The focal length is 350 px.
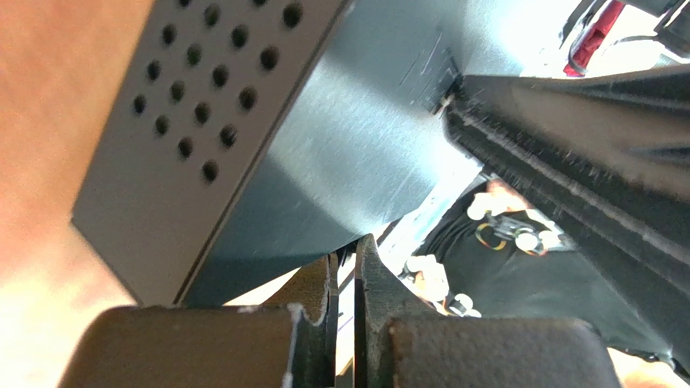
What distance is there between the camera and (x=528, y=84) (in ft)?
0.284

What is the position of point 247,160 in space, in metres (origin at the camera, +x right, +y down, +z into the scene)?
(-0.018, -0.006, 0.062)

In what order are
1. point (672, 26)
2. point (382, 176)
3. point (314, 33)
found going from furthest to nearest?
point (672, 26)
point (382, 176)
point (314, 33)

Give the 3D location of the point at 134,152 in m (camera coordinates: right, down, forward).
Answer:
(-0.043, -0.009, 0.069)

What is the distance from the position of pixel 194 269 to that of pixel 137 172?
2.2 centimetres

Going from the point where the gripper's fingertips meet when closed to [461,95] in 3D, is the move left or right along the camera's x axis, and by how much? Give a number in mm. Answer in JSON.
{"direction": "right", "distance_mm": 30}

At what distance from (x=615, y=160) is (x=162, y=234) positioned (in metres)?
0.091

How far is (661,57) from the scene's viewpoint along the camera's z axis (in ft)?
1.281

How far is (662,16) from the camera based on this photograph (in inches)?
14.63

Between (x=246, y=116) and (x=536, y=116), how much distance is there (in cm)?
6.3

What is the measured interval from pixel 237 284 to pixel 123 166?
0.115 feet

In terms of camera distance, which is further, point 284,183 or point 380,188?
point 380,188

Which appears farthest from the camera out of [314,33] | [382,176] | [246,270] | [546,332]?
[382,176]

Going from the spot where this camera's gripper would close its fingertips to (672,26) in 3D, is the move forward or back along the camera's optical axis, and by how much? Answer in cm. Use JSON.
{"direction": "forward", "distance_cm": 21.5}

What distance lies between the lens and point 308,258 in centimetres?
10.7

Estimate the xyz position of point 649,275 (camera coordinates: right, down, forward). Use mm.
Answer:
(59, 15, 68)

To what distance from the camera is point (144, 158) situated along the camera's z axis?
0.223ft

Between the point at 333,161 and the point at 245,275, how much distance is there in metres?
0.034

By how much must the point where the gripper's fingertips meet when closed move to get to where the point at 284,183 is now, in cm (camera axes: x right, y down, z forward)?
(-1.3, -2.2, -7.8)

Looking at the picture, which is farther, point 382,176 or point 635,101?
point 382,176

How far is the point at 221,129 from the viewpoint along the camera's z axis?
0.063m

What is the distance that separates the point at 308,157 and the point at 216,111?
1.9 centimetres

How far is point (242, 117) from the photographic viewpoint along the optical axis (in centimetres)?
6.1

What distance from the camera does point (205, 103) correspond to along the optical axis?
64mm

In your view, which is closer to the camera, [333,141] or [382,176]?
[333,141]

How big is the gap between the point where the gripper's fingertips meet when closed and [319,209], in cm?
6.0

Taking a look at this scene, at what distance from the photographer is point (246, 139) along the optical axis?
2.42 inches
